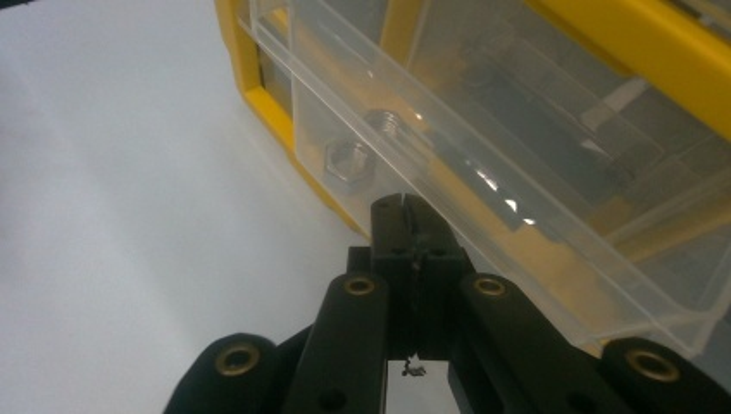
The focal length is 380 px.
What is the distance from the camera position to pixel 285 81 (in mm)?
267

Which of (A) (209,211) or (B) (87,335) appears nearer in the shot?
(B) (87,335)

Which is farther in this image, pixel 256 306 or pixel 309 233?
pixel 309 233

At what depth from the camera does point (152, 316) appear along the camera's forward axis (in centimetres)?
23.6

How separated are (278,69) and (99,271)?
0.592 ft

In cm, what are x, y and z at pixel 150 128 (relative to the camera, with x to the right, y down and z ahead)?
(-17.1, -6.2, 29.8)

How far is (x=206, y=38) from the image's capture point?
1.152 feet

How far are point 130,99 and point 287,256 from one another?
191mm

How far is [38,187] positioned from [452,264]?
1.016 ft

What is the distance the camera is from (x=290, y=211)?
0.283 m

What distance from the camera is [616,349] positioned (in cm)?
6.1

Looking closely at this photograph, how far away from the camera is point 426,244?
8.8 centimetres

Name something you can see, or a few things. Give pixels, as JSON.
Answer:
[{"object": "clear drawer", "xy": [481, 173]}]

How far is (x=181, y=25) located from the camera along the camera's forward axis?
0.355 m

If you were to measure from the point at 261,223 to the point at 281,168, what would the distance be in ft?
0.164

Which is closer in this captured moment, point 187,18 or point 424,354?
point 424,354

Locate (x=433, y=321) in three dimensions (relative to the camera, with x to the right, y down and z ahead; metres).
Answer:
(0.015, 0.026, 0.083)

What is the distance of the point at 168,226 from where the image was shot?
0.264 metres
